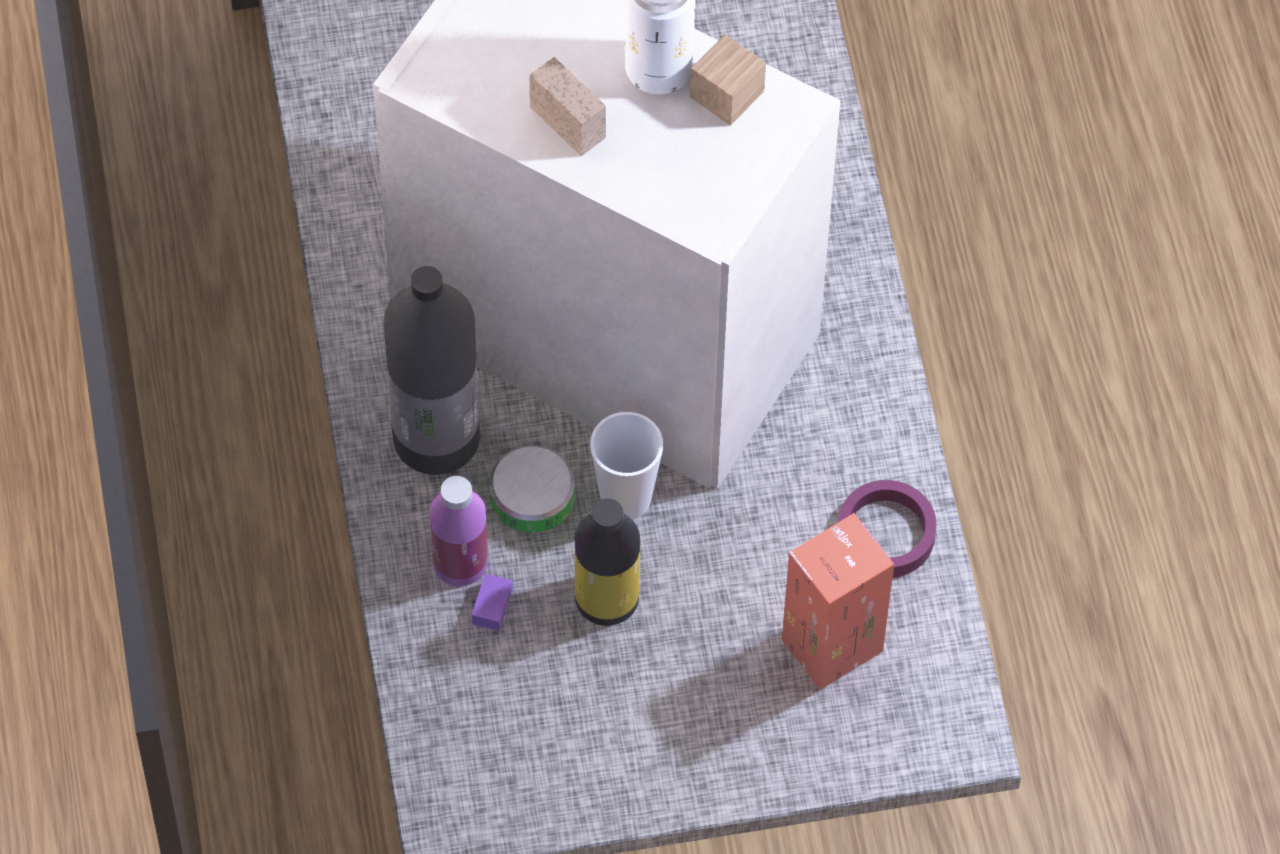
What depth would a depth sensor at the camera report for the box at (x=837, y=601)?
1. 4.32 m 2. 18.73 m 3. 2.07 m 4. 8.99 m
1

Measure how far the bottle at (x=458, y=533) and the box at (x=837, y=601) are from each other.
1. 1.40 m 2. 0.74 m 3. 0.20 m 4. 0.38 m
4

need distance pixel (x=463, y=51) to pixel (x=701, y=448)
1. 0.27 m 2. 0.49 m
2

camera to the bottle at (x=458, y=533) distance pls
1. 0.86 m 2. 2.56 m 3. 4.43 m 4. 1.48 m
3

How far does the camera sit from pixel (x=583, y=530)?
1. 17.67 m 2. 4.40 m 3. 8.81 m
2

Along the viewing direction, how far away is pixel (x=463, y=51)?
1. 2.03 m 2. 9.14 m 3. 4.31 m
3

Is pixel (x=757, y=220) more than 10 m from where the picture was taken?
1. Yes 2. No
2

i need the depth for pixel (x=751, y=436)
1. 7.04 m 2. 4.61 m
2

